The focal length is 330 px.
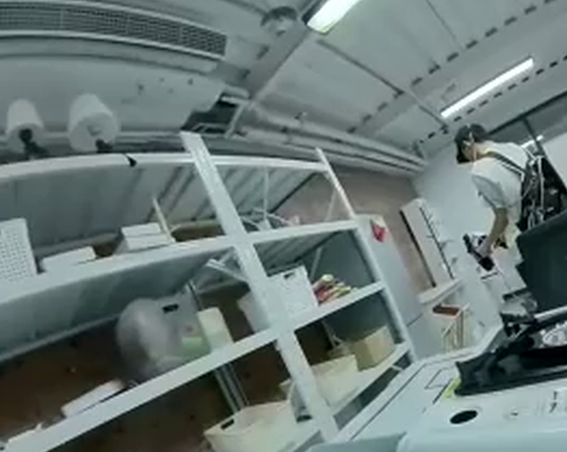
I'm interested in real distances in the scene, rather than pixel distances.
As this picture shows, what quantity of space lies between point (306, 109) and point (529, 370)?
3.496m

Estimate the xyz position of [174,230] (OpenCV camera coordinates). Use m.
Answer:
(-0.643, 0.005, 1.952)

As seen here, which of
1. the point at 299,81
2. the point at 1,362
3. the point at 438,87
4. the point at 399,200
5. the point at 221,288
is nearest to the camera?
the point at 1,362

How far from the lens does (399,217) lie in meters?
4.521

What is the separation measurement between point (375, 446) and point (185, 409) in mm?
1463

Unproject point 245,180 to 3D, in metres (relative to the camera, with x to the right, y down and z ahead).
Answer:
(-0.209, -0.256, 1.912)

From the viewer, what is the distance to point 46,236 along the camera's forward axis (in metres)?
1.359

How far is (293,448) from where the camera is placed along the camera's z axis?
0.966m

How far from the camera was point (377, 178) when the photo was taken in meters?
4.657

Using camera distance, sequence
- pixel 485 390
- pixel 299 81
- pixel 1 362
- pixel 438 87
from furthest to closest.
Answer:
pixel 438 87 > pixel 299 81 > pixel 1 362 > pixel 485 390

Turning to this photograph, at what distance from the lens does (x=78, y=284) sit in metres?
0.956

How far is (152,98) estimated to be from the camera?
1.991m

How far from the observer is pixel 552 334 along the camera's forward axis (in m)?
0.285

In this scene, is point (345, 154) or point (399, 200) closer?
point (345, 154)

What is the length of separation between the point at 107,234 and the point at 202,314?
0.746m

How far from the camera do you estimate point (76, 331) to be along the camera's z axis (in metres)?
1.264

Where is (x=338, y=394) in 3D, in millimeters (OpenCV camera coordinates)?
(246, 713, 1269)

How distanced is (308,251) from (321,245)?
10.3 centimetres

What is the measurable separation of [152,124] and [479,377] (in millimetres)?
2320

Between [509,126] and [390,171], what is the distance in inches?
87.73

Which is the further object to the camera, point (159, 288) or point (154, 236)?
point (159, 288)

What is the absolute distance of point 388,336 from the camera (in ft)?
5.856

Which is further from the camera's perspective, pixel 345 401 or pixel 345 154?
pixel 345 154
